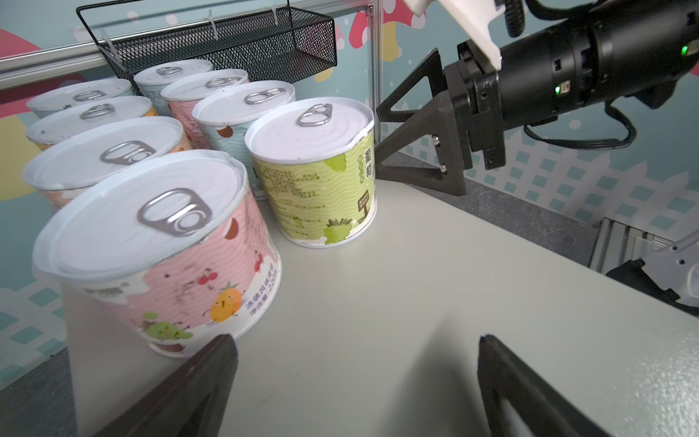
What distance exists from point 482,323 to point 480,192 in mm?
686

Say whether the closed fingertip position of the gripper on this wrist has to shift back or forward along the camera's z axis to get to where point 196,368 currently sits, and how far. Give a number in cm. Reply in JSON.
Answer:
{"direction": "back", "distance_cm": 1.7}

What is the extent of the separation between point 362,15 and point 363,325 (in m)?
0.862

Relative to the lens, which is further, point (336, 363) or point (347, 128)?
point (347, 128)

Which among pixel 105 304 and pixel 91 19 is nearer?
pixel 105 304

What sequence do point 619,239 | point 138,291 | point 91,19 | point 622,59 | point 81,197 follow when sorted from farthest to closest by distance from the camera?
point 619,239 → point 91,19 → point 622,59 → point 81,197 → point 138,291

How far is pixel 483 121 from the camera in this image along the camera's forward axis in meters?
0.161

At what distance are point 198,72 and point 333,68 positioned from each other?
56.4cm

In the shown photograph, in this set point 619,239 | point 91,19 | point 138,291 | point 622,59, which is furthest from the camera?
point 619,239

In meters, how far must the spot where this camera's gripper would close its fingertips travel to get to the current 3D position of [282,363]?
0.039

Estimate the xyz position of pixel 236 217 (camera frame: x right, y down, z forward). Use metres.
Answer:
(-0.048, 0.003, 0.099)

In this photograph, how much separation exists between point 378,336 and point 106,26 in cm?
60.6

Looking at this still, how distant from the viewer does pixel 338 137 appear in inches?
5.25

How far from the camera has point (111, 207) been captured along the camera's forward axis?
10.4 cm

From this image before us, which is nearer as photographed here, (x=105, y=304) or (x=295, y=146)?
(x=105, y=304)

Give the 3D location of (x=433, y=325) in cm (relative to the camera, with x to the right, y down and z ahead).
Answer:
(3.8, 5.2, 11.9)

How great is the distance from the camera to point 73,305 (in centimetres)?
14.1

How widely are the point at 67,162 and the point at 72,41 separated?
1.428ft

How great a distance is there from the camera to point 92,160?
134 mm

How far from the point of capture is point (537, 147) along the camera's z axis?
0.636 meters

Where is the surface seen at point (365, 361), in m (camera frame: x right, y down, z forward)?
(0.005, 0.063, 0.109)

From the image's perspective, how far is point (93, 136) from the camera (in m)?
0.155

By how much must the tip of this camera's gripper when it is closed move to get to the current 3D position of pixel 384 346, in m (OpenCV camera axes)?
(0.015, 0.008, 0.019)

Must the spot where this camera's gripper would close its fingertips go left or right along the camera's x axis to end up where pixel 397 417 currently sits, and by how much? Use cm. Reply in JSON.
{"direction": "right", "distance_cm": 1.7}

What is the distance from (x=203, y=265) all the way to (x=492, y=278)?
0.140m

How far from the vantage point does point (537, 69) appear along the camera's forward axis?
0.153m

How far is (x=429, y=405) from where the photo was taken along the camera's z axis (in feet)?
0.318
